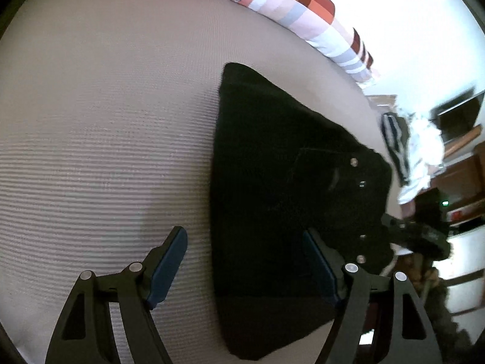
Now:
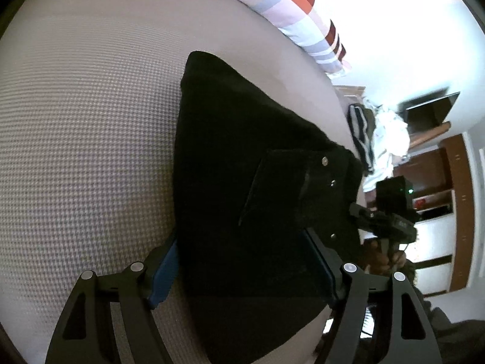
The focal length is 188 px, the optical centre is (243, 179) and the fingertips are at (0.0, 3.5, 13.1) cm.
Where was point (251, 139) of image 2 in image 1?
[283, 137]
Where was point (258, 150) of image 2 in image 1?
[290, 147]
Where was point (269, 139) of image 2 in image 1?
[300, 137]
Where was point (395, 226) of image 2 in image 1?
[426, 238]
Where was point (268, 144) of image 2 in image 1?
[299, 142]
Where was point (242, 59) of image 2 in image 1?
[274, 71]
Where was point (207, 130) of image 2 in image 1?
[243, 128]
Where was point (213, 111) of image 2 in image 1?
[248, 112]
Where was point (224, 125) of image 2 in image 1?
[259, 125]
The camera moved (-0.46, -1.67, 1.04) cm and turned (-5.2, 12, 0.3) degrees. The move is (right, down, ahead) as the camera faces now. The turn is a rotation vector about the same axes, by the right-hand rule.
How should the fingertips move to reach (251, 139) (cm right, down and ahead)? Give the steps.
Match in image 1: (283, 137)
Lens distortion: too large to triangulate
Depth by eye ≈ 12.9 cm
Right of the camera = (x - centre x) * depth / focal length = (251 - 243) * 12.9 / 188 = 0.5 cm
Down from the camera = (y - centre y) * depth / focal length = (139 - 179) * 12.9 / 188 = -2.7 cm
From the fingertips = (right, down, depth) - fingertips = (0.5, -2.7, 12.9) - (0.0, 3.5, 13.1) = (0.5, -6.2, -0.2) cm
Would the fingertips close on that exact spot? no
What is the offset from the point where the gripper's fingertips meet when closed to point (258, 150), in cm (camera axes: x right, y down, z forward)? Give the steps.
Match in image 1: (290, 147)
Lens distortion: small
With the camera's turn undone = (290, 147) rotated by (5.2, -12, -0.3) degrees = (250, 130)
Disparity in y = 130 - 150 = -20 px
Pixels from centre = 130 - 179 = -49 px
Depth = (focal length * move down - pixels from centre * move ahead) / disparity = (188 * (-1.67) - (-49) * 1.04) / (-20) = (-313.96 - (-50.96)) / (-20) = -263 / (-20) = 13.2 cm
Right of the camera = (x - centre x) * depth / focal length = (258 - 243) * 13.2 / 188 = 1.1 cm
Down from the camera = (y - centre y) * depth / focal length = (150 - 179) * 13.2 / 188 = -2.0 cm
From the fingertips = (right, down, depth) - fingertips = (1.1, -2.0, 13.2) - (0.0, 3.5, 13.1) = (1.1, -5.5, 0.1) cm
Would the fingertips close on that exact spot? no
